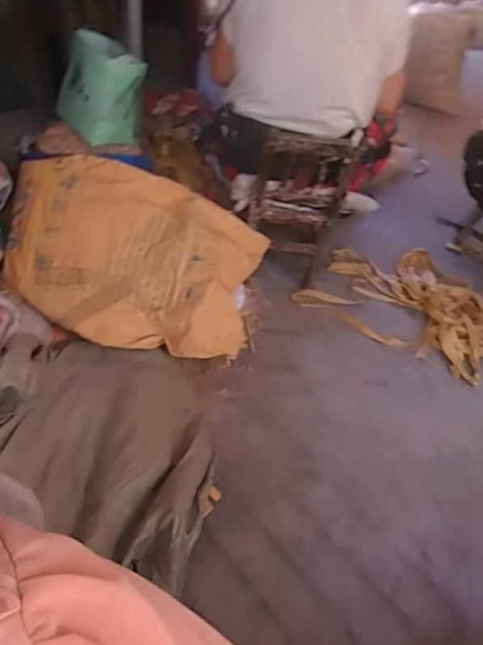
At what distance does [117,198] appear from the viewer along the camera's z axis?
1323 mm

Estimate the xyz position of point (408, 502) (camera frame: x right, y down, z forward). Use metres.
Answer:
(0.376, 0.409, 1.156)

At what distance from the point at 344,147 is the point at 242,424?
712 mm

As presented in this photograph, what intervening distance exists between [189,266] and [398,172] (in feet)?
4.806

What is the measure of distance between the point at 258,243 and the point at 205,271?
0.894 feet

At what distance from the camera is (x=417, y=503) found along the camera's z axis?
1159mm

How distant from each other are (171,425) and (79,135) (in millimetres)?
906

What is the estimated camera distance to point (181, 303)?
1.254 metres

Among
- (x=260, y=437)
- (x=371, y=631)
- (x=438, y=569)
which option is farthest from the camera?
(x=260, y=437)

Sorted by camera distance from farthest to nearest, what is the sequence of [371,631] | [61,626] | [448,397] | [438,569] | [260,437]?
1. [448,397]
2. [260,437]
3. [438,569]
4. [371,631]
5. [61,626]

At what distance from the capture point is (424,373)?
144.1 cm

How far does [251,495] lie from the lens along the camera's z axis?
3.600ft

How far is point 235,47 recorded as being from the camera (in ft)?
4.348

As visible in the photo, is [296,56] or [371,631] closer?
[371,631]

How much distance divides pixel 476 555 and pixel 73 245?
3.813 feet

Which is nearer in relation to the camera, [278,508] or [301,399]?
[278,508]

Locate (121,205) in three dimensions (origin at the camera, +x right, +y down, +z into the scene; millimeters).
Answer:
(-313, -303, 1319)

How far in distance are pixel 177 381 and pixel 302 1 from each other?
924 mm

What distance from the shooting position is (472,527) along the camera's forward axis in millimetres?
1146

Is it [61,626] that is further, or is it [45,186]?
[45,186]

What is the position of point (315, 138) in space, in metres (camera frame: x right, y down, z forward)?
(0.176, -0.437, 1.228)

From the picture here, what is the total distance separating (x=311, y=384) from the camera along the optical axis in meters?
1.381

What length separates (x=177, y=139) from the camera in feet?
5.765
